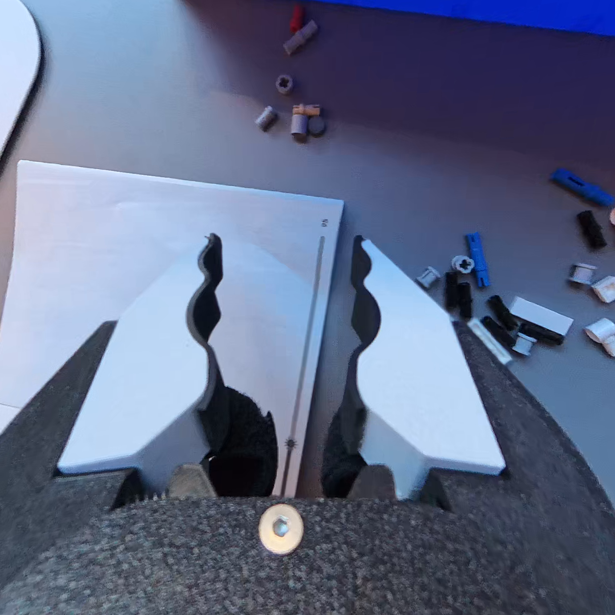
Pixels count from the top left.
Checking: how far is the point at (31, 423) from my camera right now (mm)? 66 millimetres from the camera.
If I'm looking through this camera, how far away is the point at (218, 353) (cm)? Its depth is about 18.3 centimetres.
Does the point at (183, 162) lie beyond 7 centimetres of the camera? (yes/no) Yes
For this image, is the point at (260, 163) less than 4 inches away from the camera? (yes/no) No
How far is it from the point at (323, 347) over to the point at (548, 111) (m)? It comes to 0.140 metres.
